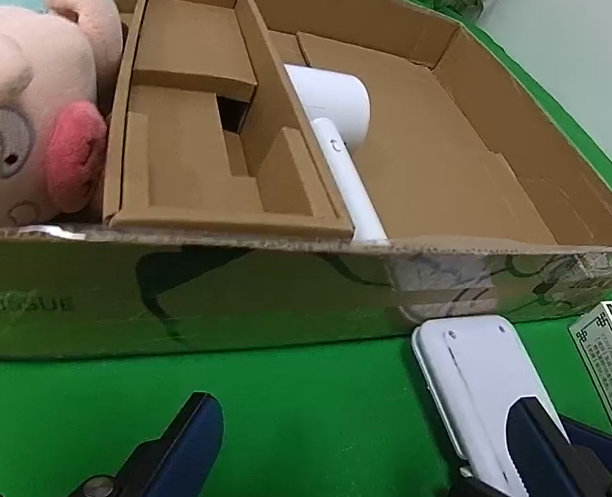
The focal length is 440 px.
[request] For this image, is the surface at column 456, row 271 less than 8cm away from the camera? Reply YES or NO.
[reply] NO
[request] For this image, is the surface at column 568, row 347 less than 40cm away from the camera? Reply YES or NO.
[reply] YES
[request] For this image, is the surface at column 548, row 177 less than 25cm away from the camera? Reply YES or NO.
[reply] NO
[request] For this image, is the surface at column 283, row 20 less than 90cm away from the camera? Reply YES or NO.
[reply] YES
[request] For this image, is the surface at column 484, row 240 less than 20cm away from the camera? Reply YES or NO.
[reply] NO
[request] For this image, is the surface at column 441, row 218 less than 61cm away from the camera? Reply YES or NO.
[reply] YES
